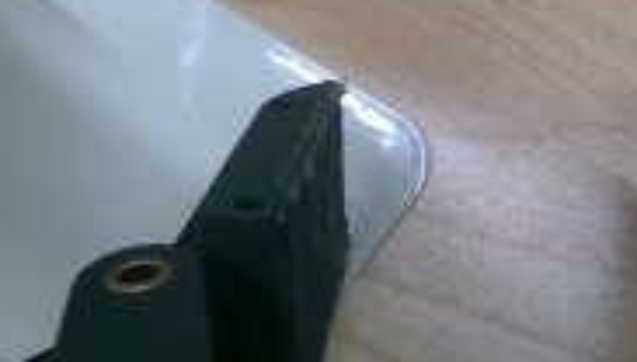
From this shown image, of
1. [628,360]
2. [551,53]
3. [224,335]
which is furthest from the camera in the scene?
[551,53]

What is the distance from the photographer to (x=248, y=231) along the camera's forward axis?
0.071 m

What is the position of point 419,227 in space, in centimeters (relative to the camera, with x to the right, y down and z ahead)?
(1.5, 0.7, 11.0)

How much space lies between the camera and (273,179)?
3.00 inches

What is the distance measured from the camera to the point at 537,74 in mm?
118

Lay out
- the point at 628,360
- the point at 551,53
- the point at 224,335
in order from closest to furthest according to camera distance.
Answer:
the point at 224,335 → the point at 628,360 → the point at 551,53

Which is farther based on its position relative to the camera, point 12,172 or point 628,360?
point 12,172

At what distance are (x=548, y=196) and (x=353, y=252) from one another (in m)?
0.030

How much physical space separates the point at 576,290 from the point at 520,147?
23 mm

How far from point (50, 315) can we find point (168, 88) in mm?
38

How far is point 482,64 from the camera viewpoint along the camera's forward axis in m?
0.121

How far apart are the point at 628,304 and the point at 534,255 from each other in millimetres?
14

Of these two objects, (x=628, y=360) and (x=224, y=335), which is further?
(x=628, y=360)

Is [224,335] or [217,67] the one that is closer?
[224,335]

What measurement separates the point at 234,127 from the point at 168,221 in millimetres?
18

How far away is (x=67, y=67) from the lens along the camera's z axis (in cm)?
13.3

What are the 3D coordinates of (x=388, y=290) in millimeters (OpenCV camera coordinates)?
(10, 15, 107)

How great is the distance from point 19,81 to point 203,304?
0.083 m

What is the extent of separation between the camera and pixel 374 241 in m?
0.110

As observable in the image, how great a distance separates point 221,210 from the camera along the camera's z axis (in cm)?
7.2

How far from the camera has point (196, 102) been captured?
126mm

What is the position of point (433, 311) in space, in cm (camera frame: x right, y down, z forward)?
(1.6, 1.8, 10.5)

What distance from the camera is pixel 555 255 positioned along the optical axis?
10.5 centimetres
